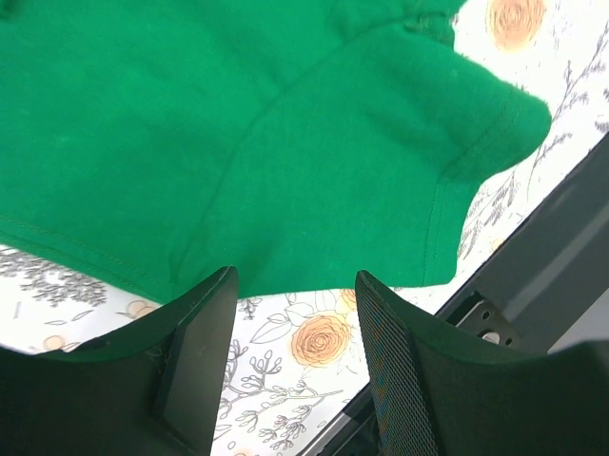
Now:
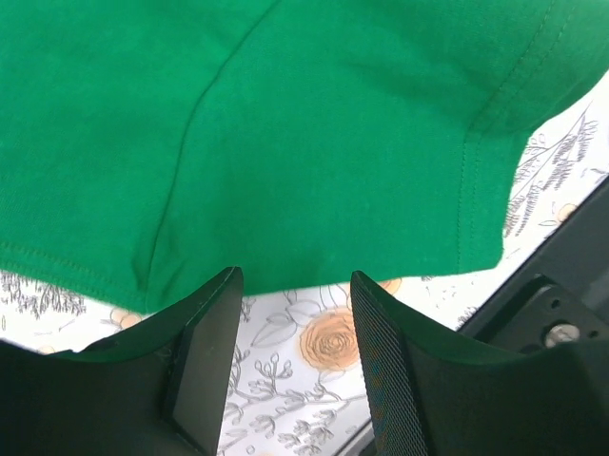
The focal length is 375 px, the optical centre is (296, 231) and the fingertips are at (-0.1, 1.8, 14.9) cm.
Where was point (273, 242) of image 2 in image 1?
[286, 249]
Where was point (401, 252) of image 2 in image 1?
[382, 265]
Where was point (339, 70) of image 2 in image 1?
[358, 117]
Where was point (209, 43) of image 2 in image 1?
[266, 81]
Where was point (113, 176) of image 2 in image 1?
[164, 179]
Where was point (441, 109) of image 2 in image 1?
[425, 156]
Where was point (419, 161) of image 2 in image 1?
[404, 194]
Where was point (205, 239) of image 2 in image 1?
[232, 242]
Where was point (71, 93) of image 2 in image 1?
[142, 103]
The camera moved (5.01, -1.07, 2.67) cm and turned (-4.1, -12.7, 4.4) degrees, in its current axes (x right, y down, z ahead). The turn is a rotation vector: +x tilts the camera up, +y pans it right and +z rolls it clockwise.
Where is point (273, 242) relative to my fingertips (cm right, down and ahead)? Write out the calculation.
Same point in image 1: (286, 249)
Lens distortion: small
Corrected for the turn = (286, 249) rotated by (4.1, 12.7, -4.4) degrees = (370, 220)
Shift in x = 370 − 273 = 97 px
Pixels from centre = 370 − 296 = 74 px
Depth = (focal length × move right − pixels from centre × move ahead) / shift = (375 × 5.01 − 74 × 2.67) / 97 = (1878.75 − 197.58) / 97 = 1681.17 / 97 = 17.3 cm
Right of the camera = (x − centre x) × depth / focal length = (273 − 296) × 17.3 / 375 = -1.1 cm
Down from the camera = (y − centre y) × depth / focal length = (242 − 231) × 17.3 / 375 = 0.5 cm
From the fingertips = (right, down, depth) − fingertips = (-1.1, 0.5, 17.3) − (-0.1, 1.8, 14.9) = (-1.0, -1.3, 2.4) cm
Between the fingers? no
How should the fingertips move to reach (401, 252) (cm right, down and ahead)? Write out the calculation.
Same point in image 1: (382, 265)
Lens distortion: small
Corrected for the turn = (382, 265) rotated by (4.1, 12.7, -4.4) degrees = (477, 229)
Shift in x = 477 − 401 = 76 px
Pixels from centre = 477 − 296 = 181 px
Depth = (focal length × move right − pixels from centre × move ahead) / shift = (375 × 5.01 − 181 × 2.67) / 76 = (1878.75 − 483.27) / 76 = 1395.48 / 76 = 18.4 cm
Right of the camera = (x − centre x) × depth / focal length = (401 − 296) × 18.4 / 375 = 5.2 cm
Down from the camera = (y − centre y) × depth / focal length = (252 − 231) × 18.4 / 375 = 1.0 cm
From the fingertips = (right, down, depth) − fingertips = (5.2, 1.0, 18.4) − (-0.1, 1.8, 14.9) = (5.3, -0.8, 3.5) cm
Between the fingers? no
